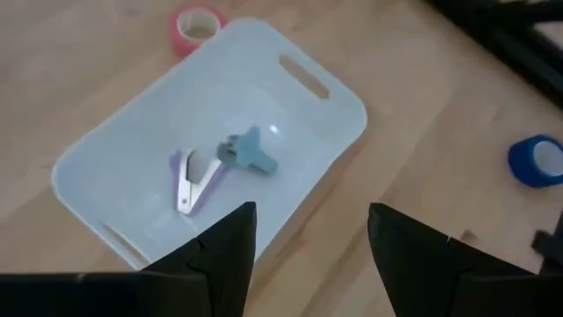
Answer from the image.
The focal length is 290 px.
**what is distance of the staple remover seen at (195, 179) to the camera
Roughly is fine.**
Estimated at 25 centimetres.

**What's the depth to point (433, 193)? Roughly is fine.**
31 centimetres, roughly.

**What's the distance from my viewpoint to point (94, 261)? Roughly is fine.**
I'd estimate 23 centimetres.

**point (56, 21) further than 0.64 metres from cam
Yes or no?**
No.

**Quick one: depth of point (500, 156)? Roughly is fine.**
Close to 35 centimetres.

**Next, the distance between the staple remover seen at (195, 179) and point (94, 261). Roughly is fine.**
10 centimetres

